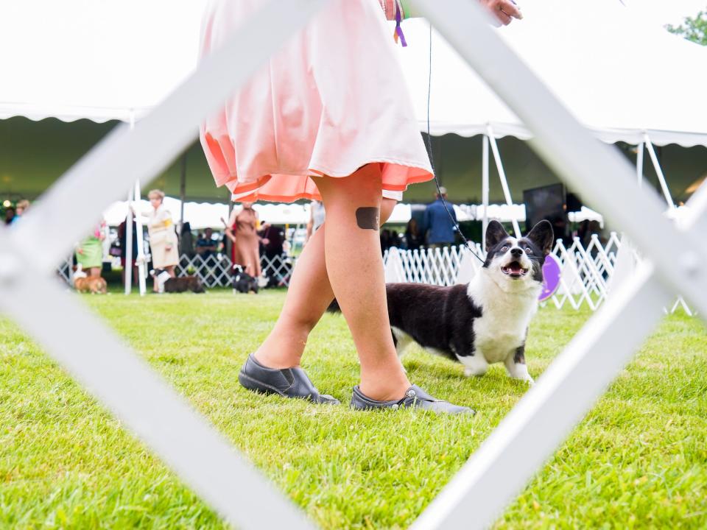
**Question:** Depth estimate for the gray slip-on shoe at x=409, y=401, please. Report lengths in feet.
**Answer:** 6.3 feet

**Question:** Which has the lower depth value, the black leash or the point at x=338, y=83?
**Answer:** The point at x=338, y=83

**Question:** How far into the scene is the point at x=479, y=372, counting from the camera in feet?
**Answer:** 7.8 feet

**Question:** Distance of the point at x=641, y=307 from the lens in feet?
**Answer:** 4.3 feet

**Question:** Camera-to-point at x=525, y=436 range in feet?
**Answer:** 4.2 feet

